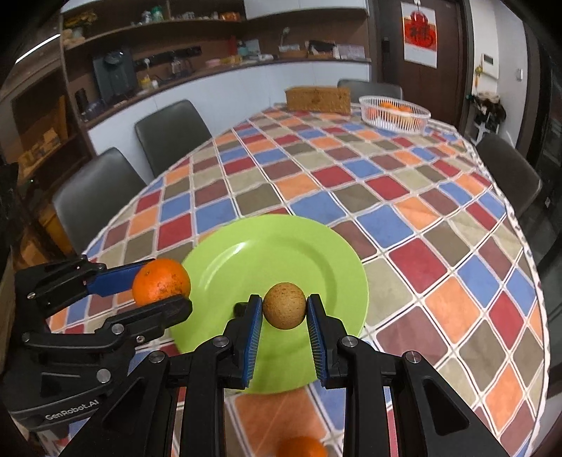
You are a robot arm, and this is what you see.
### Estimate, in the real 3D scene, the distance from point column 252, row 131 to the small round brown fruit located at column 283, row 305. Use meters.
0.659

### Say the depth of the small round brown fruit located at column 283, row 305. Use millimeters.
112

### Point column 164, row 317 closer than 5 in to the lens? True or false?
true

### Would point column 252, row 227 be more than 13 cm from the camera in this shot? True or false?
true

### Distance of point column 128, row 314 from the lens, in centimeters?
8.6

